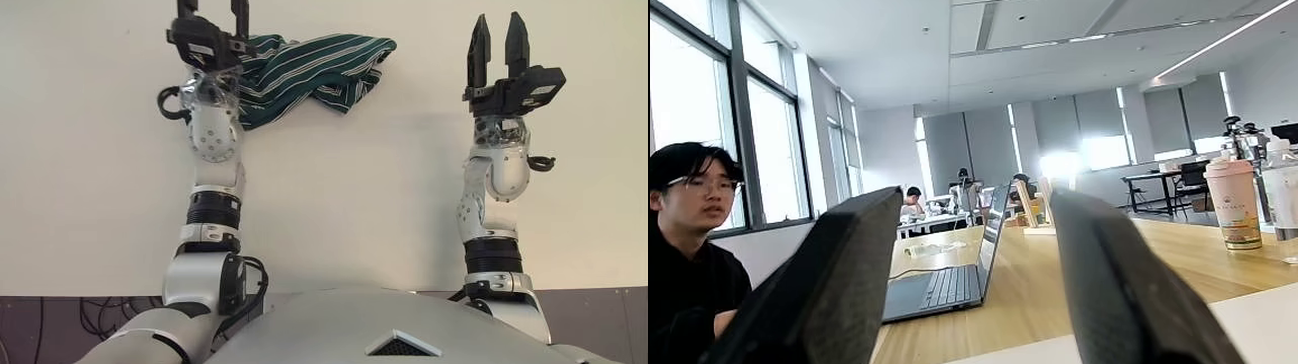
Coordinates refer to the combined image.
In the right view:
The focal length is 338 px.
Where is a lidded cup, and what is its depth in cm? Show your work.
Position in the image: (1236, 202)
Endpoints: (1227, 159), (1239, 250)
Span in pixels = √((1239 − 1227)² + (250 − 159)²) = 92 px
Real span ≈ 16.1 cm
Distance = focal length × real span ÷ span in pixels = 338 × 16.1 ÷ 92 = 59.1 cm
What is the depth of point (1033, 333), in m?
0.43
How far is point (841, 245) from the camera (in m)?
0.07
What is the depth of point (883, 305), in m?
0.09
